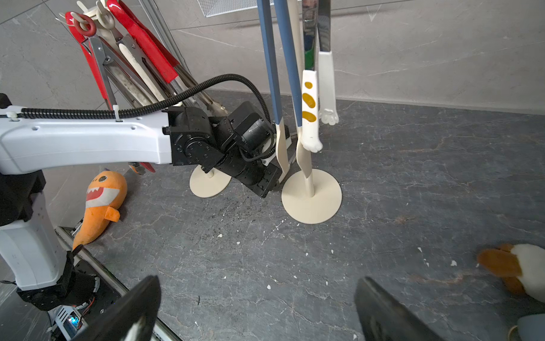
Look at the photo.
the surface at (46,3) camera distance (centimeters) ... 51
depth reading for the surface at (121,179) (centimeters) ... 59
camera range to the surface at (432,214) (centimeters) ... 42
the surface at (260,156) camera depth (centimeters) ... 32
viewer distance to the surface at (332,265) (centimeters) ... 40
